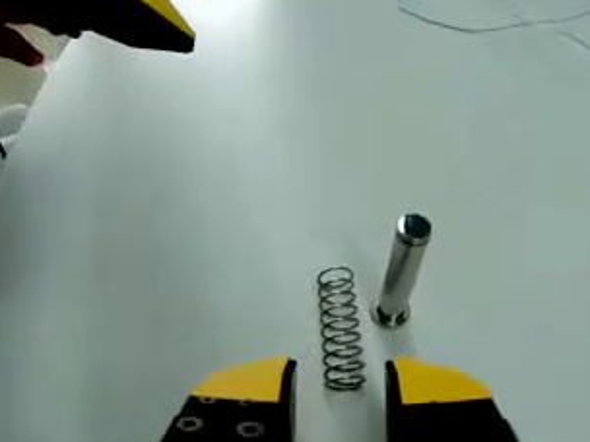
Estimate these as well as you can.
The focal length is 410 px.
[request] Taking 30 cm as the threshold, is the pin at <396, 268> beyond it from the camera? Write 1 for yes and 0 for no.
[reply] 0
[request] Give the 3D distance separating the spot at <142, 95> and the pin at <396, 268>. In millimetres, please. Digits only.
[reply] 250
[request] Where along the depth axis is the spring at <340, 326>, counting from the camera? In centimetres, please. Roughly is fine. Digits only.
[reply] 17
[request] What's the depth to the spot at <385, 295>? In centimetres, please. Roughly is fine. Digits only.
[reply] 15
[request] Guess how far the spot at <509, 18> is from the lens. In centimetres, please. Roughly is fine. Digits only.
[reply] 42
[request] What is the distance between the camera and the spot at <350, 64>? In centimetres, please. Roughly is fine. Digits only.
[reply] 32
